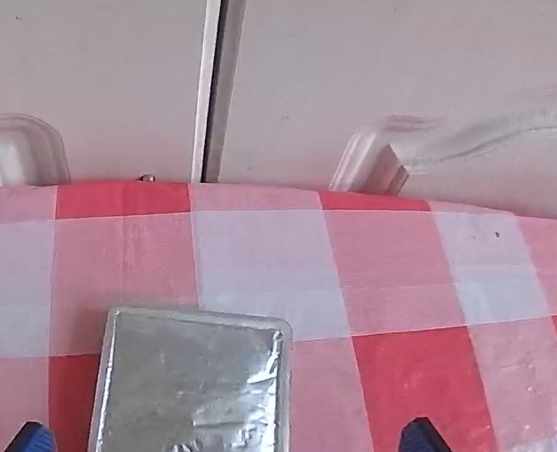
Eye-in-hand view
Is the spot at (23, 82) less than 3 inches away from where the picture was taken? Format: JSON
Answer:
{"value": false}
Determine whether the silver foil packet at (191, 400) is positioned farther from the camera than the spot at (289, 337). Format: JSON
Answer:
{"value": false}
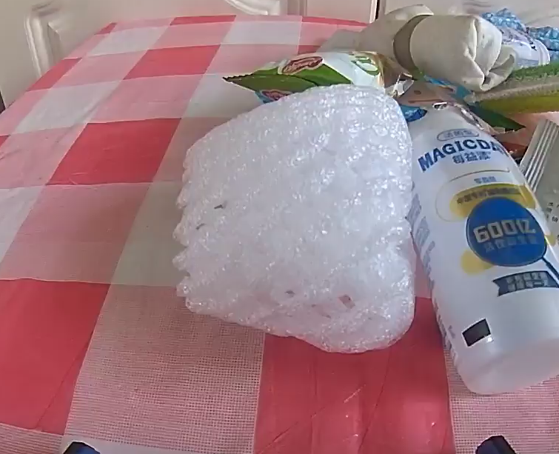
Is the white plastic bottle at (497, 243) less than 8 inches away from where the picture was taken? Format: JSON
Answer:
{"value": true}
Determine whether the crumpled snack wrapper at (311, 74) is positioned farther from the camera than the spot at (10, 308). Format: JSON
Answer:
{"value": true}
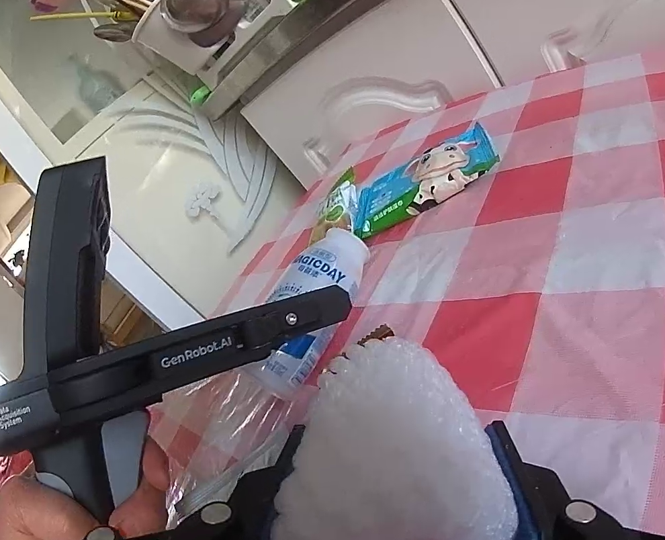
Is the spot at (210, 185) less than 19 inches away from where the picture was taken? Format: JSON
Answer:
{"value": false}
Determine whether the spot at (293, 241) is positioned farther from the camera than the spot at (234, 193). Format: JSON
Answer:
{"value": false}
